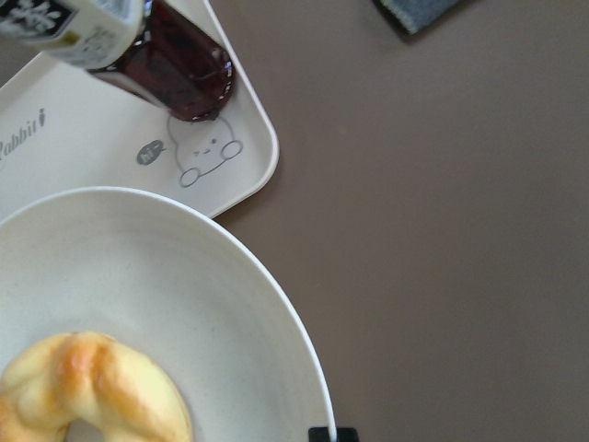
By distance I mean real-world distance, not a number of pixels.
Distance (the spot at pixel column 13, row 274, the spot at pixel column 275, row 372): 12.9 centimetres
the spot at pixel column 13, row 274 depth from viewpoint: 19.6 centimetres
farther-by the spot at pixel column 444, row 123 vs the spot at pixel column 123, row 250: 7.0 centimetres
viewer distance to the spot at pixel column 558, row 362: 23.0 centimetres
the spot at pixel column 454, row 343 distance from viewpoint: 25.0 centimetres
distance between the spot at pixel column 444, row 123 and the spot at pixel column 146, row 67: 18.0 centimetres
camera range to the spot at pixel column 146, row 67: 24.2 centimetres
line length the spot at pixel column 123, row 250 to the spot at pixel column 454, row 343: 19.0 centimetres
